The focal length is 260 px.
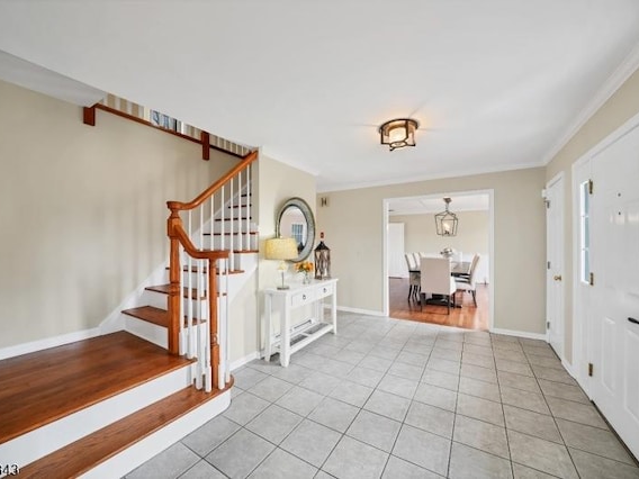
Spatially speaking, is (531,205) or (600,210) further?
(531,205)

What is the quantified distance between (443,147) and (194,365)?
11.0 ft

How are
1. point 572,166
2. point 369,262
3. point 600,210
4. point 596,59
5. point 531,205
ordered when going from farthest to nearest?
point 369,262, point 531,205, point 572,166, point 600,210, point 596,59

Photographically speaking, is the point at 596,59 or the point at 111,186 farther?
the point at 111,186

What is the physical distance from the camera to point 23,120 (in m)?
2.16

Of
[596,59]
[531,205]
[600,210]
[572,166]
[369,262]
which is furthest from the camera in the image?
[369,262]

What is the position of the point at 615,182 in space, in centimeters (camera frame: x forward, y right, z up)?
(178, 203, 39)

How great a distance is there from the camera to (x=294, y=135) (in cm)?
269

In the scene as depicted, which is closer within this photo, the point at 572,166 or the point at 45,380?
the point at 45,380

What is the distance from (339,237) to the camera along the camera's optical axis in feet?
16.5

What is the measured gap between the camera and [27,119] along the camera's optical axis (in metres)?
2.18

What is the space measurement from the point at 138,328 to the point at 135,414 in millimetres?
1029

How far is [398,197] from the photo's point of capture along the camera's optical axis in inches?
176

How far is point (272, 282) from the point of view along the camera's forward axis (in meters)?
3.19

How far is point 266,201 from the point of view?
10.1ft

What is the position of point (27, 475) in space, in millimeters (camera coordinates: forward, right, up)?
(1246, -1411, -1138)

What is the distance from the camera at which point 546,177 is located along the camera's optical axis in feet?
11.1

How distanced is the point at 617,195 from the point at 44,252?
14.7 ft

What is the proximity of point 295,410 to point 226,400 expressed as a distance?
0.55 metres

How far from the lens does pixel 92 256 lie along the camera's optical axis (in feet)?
8.33

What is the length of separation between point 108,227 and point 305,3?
2.74 meters

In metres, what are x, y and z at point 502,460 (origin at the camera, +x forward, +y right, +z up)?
(1.57, 1.10, -1.33)

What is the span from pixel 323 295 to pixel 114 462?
245cm
